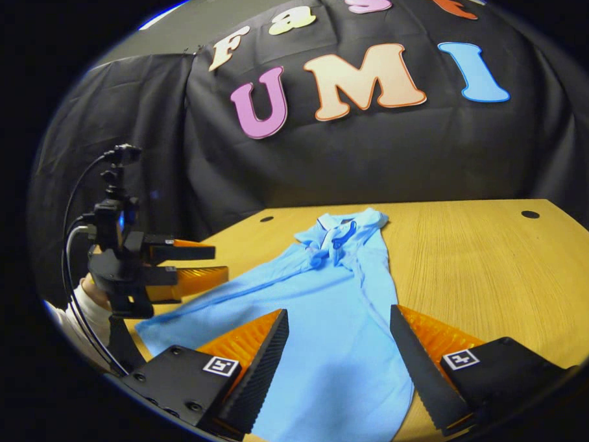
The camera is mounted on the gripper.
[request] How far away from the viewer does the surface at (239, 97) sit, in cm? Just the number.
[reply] 71.0
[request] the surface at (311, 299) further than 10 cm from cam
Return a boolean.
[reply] true
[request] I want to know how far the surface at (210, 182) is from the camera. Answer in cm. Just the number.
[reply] 95.8
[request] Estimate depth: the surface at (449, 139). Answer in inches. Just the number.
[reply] 16.9
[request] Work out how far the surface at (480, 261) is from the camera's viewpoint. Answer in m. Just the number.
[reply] 0.226
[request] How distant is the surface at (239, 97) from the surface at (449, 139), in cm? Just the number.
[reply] 80.6
